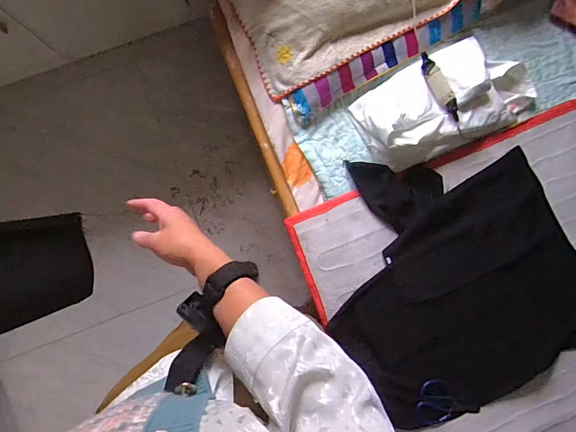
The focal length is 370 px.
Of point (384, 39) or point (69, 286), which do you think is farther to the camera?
point (384, 39)

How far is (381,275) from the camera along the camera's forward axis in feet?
3.11

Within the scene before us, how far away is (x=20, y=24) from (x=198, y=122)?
52.0cm

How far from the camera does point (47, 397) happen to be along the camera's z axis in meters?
1.14

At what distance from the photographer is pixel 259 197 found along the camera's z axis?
4.141 feet

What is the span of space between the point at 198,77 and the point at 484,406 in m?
1.27

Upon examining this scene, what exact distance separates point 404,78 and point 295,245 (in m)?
0.49

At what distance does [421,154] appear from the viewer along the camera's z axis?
89.7cm

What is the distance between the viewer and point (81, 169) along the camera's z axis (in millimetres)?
1219

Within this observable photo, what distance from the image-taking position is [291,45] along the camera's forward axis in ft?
2.74

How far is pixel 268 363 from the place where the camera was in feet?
1.05

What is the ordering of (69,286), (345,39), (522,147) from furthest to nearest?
(522,147) → (345,39) → (69,286)

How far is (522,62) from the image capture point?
96.8 cm

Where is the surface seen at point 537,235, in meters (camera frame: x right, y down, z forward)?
(0.643, 0.051, 0.949)

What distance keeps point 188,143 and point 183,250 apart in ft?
3.02

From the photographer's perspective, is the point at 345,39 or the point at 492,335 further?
the point at 492,335

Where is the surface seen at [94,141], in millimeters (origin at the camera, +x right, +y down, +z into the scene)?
(-641, -247, 1216)

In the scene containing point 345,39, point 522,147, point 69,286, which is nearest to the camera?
point 69,286

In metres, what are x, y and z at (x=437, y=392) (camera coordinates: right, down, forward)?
(0.371, 0.438, 0.912)

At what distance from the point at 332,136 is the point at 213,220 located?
0.56m

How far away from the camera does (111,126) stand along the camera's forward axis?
4.005 ft

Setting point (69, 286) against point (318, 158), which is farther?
point (318, 158)

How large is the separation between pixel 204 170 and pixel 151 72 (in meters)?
0.35
